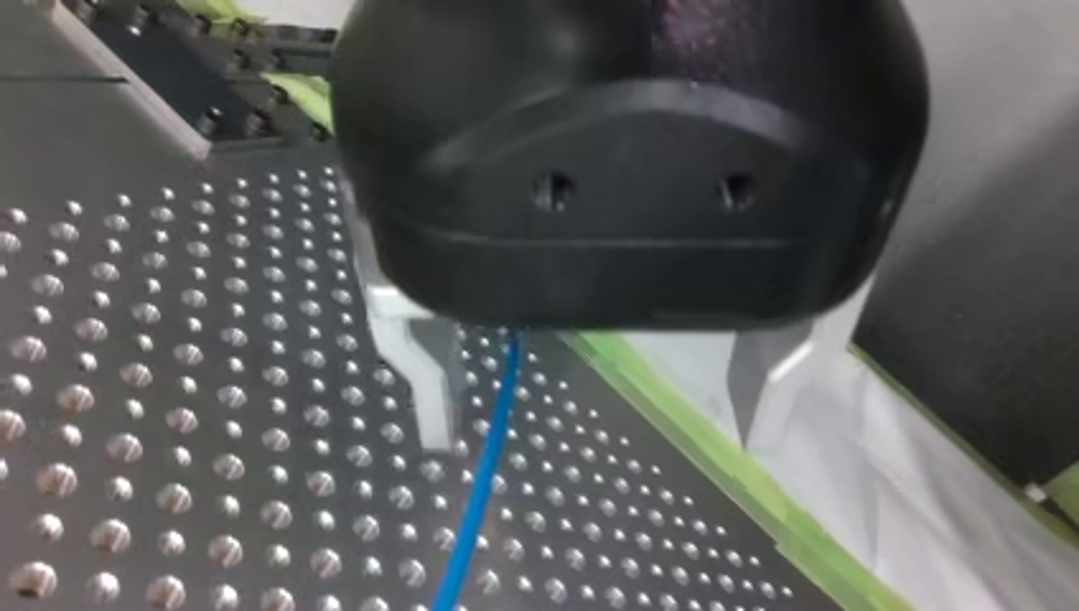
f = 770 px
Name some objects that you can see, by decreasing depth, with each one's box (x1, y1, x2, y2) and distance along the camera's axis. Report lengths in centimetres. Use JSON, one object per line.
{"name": "green tape", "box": [262, 74, 333, 132], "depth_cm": 38.8}
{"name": "black metal plate", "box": [87, 3, 275, 143], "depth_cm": 33.1}

